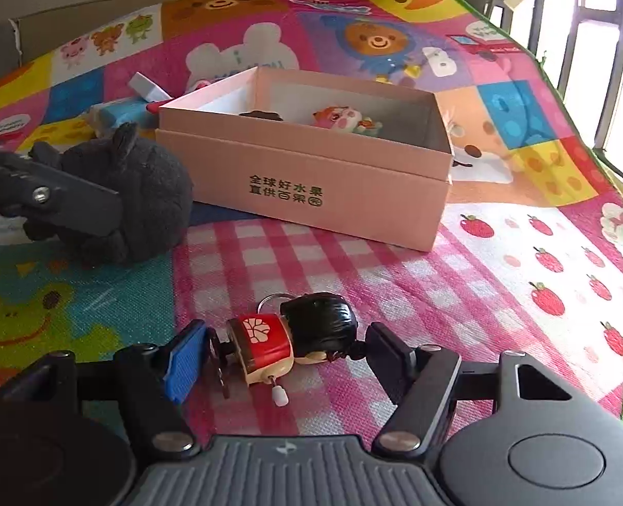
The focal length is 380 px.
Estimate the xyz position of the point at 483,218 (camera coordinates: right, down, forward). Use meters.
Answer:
(0.143, -0.027, 0.297)

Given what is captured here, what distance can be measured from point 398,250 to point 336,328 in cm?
12.4

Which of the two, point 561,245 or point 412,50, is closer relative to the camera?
point 561,245

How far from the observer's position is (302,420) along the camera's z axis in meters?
0.141

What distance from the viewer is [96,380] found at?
7.4 centimetres

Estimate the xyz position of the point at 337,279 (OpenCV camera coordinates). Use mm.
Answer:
(14, 15, 214)

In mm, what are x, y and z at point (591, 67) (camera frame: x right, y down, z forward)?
(2106, -1328, 2028)

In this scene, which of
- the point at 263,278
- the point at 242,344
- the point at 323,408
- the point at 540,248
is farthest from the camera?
the point at 540,248

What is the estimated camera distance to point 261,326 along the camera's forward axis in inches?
5.00

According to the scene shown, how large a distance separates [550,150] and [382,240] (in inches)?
13.58

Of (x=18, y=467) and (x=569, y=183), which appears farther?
(x=569, y=183)

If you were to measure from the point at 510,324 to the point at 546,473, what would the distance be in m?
0.167

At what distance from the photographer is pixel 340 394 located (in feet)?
0.502

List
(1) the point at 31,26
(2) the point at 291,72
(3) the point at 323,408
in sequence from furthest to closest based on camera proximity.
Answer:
(1) the point at 31,26 → (2) the point at 291,72 → (3) the point at 323,408

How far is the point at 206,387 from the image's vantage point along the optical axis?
149mm

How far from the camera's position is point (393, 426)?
0.063 m

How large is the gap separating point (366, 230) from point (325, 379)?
11.3cm

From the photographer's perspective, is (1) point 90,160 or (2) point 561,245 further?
(2) point 561,245

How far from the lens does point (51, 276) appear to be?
18.7 cm

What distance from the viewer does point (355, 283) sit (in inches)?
8.36

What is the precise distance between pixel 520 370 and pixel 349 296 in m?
0.128

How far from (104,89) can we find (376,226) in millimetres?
439

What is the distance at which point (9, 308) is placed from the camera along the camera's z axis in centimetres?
16.0
